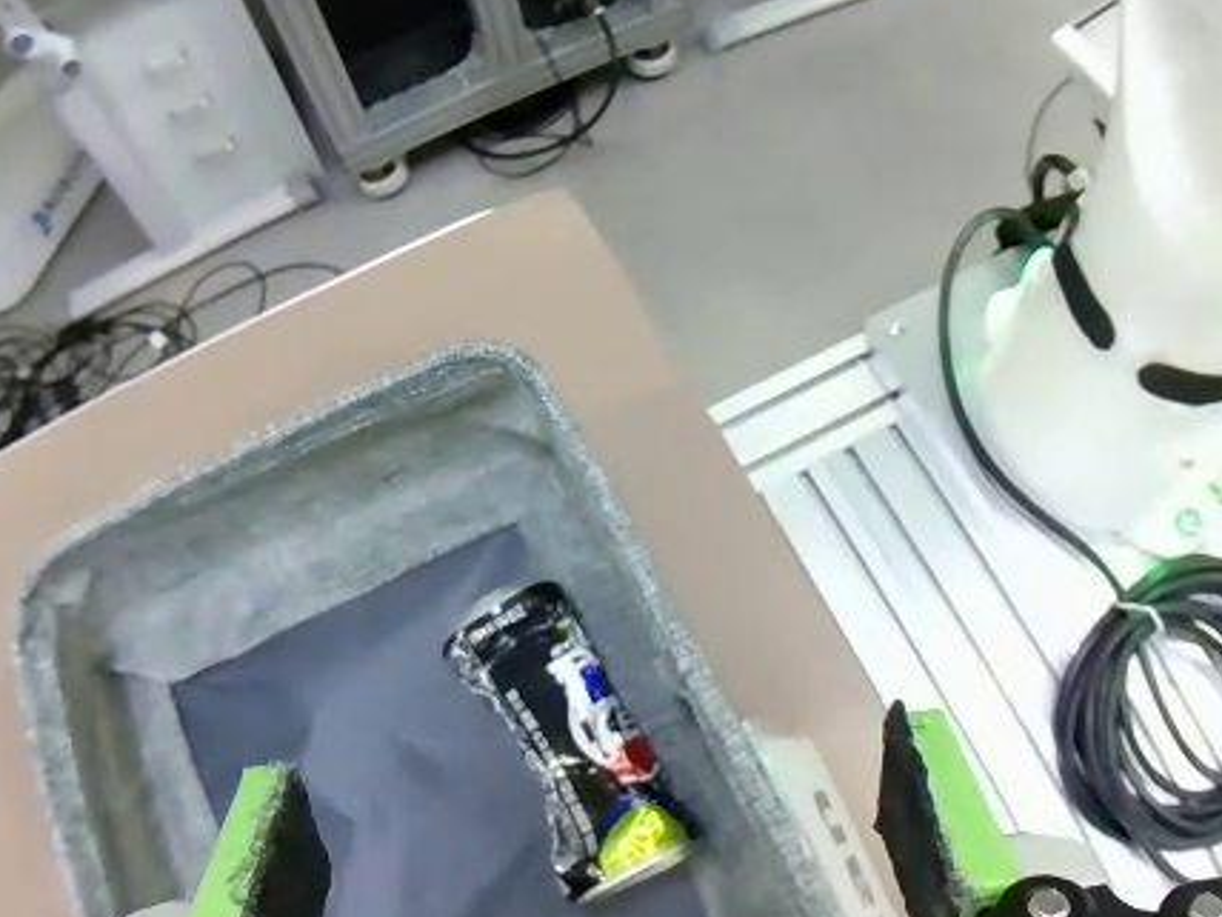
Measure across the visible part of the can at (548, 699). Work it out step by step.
Actual size ≈ 11.0 cm
Edge pixels: (496, 595), (639, 881)
Size in pixels = √((639 - 496)² + (881 - 595)²) = 320 px
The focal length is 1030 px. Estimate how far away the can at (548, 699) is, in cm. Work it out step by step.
Distance from the camera = focal length × actual size / size in pixels = 1030 × 11.0 / 320 = 35.4 cm
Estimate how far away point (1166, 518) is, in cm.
47.8
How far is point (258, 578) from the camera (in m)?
0.413
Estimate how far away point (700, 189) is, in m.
1.567
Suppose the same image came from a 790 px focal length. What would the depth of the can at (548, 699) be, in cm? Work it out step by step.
Distance from the camera = focal length × actual size / size in pixels = 790 × 11.0 / 320 = 27.2 cm
